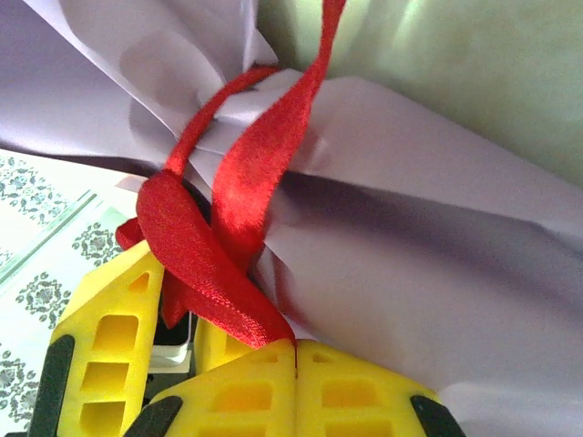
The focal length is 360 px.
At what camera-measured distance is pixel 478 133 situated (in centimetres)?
9.3

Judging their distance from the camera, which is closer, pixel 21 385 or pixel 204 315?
pixel 204 315

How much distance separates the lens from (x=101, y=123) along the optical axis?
94 millimetres

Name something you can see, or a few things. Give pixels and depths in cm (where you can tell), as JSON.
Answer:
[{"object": "ribbon", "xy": [205, 264], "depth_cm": 8.6}, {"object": "paper", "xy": [428, 273]}]

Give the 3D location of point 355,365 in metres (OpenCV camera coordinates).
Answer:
(0.013, 0.030, 0.075)

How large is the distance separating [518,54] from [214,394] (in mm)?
91

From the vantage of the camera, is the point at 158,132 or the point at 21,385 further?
the point at 21,385

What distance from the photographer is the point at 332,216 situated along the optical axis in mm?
83

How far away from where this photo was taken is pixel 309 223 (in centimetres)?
8.2

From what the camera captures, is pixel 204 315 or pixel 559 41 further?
pixel 204 315

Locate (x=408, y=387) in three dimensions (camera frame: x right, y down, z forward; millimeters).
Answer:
(22, 31, 66)

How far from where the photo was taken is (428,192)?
7.7cm

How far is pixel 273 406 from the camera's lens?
0.201 feet

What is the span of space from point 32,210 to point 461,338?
75.7 centimetres

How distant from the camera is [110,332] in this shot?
0.097 metres

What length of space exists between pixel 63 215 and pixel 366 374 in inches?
31.51

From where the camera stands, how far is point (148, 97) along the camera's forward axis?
0.288 ft
